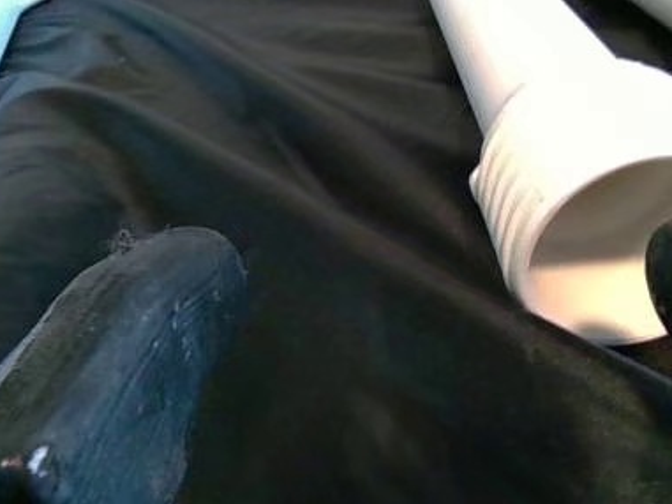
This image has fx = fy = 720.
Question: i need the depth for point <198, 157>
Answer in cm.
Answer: 18.4 centimeters

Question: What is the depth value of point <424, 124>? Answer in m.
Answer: 0.184 meters

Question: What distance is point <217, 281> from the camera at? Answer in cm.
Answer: 9.0 centimeters

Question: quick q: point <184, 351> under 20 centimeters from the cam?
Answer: Yep

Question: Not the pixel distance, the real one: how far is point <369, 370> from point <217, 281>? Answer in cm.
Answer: 4.2 centimeters

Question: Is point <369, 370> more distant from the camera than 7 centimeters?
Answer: Yep

